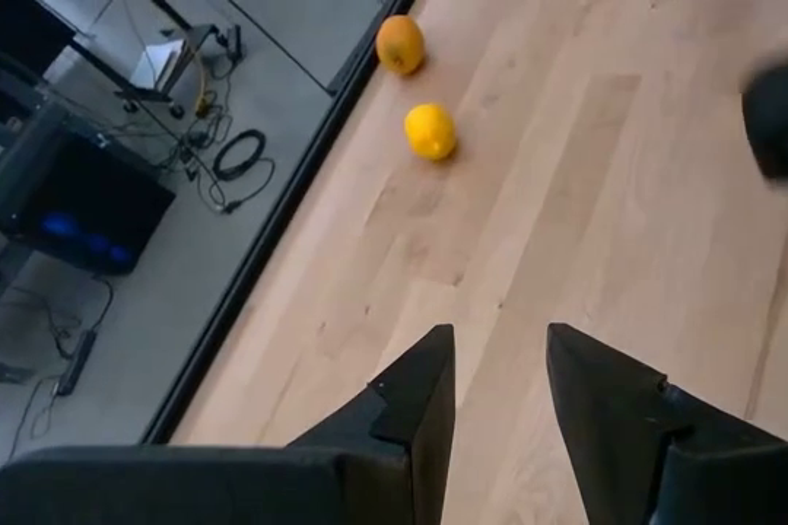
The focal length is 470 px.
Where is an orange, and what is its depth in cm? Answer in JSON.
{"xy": [399, 41], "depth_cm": 56.1}
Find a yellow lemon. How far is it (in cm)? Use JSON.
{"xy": [428, 126], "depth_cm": 47.9}
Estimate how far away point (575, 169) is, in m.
0.436
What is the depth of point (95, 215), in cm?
216.4
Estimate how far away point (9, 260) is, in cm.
232.5
